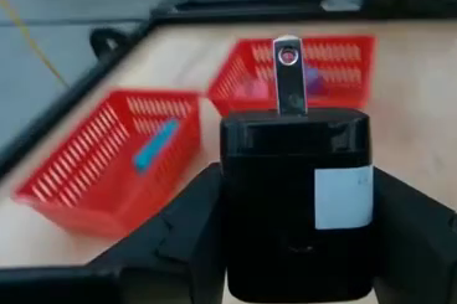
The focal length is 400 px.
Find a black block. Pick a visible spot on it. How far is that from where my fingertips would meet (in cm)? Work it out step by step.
Where the fingertips would meet: pixel (289, 177), depth ≈ 11.0 cm
Black block: pixel (297, 195), depth ≈ 8.2 cm
Ahead = object depth − fingertip depth = 8.2 − 11.0 = -2.8 cm
Right of the fingertips ≈ -0.1 cm
Down from the fingertips ≈ -0.1 cm
Distance = √(ahead² + right² + down²) = √((-2.8)² + (-0.1)² + (-0.1)²) = 2.8 cm
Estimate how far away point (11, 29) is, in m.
3.330
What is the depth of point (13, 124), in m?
2.107
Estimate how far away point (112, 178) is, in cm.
39.5
